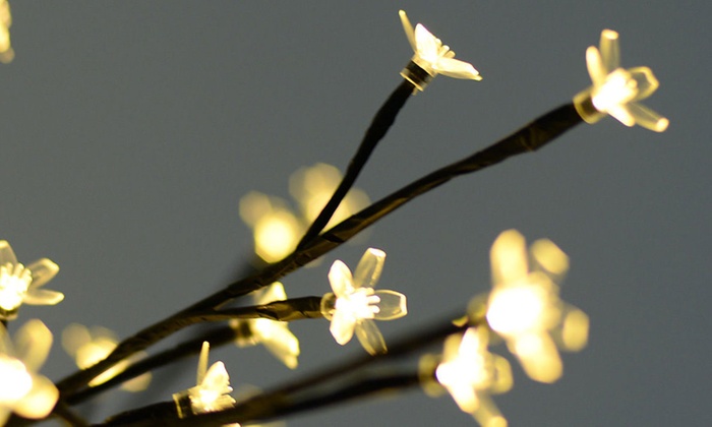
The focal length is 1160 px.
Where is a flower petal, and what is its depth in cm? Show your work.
Location: (33, 344)
Edge pixels: (31, 371), (35, 319)
Span in the image = sqrt((35 - 31)^2 + (371 - 319)^2) = 52 px
Actual span ≈ 1.4 cm
Depth = focal length * actual span / span in the image = 1160 * 1.4 / 52 = 31.2 cm
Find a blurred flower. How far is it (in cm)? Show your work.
Location: (533, 305)
Edge pixels: (511, 230), (553, 380)
Span in the image = sqrt((553 - 511)^2 + (380 - 230)^2) = 156 px
Actual span ≈ 3.4 cm
Depth = focal length * actual span / span in the image = 1160 * 3.4 / 156 = 25.3 cm
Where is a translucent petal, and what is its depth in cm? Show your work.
Location: (509, 257)
Edge pixels: (505, 284), (512, 230)
Span in the image = sqrt((512 - 505)^2 + (284 - 230)^2) = 54 px
Actual span ≈ 1.2 cm
Depth = focal length * actual span / span in the image = 1160 * 1.2 / 54 = 25.8 cm
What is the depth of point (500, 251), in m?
0.255
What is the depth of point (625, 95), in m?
0.269
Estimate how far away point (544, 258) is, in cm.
25.7
